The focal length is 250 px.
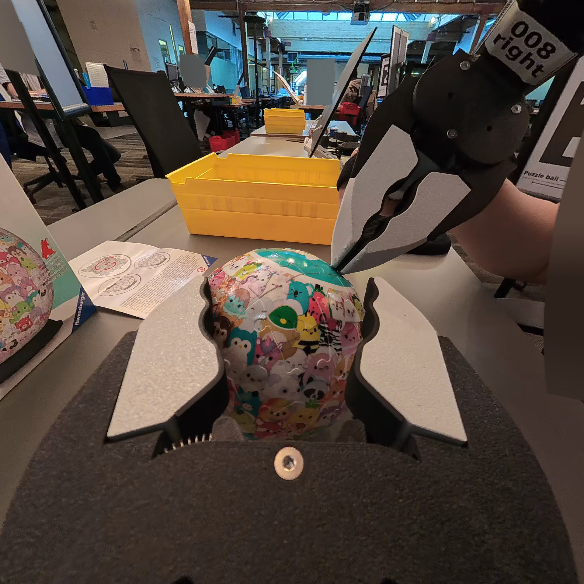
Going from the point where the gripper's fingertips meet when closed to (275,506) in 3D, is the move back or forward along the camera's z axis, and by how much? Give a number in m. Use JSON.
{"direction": "back", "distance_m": 0.100}

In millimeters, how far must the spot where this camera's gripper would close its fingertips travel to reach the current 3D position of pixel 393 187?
85

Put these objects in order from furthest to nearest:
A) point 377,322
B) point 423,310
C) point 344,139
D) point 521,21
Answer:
point 344,139, point 423,310, point 521,21, point 377,322

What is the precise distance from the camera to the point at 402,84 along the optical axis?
0.490 ft

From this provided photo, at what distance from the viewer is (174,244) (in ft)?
1.386

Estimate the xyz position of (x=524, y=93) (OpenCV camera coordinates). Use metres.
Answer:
(0.141, -0.120, 0.148)

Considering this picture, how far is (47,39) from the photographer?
0.645 metres

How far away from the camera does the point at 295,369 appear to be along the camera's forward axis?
0.374 ft

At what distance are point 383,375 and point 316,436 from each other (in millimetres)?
146

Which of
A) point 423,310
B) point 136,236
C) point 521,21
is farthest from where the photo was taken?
point 136,236

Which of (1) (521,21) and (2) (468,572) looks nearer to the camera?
(2) (468,572)

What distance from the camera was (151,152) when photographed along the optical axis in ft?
3.630

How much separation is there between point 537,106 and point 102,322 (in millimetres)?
6791

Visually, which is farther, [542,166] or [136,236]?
[542,166]

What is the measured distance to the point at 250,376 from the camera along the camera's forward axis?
0.375 feet

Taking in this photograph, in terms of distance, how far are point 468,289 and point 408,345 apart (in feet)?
1.116

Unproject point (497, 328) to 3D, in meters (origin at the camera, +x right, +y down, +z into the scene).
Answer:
(0.242, 0.043, 0.288)

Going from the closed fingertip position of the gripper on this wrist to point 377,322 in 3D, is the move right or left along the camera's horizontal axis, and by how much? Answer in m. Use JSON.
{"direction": "right", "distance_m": 0.033}

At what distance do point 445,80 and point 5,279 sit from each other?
34.8cm

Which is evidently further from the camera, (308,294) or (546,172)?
(546,172)

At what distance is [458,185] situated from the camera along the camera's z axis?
5.89 inches

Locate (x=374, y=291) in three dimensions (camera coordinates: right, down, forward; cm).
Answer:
(3.8, 0.0, 11.2)

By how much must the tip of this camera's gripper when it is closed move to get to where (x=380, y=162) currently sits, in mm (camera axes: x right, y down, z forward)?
(55, -70, 5)

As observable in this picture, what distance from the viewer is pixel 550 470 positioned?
0.581ft

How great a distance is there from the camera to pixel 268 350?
0.371 ft

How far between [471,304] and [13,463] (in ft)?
1.529

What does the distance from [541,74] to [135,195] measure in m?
0.721
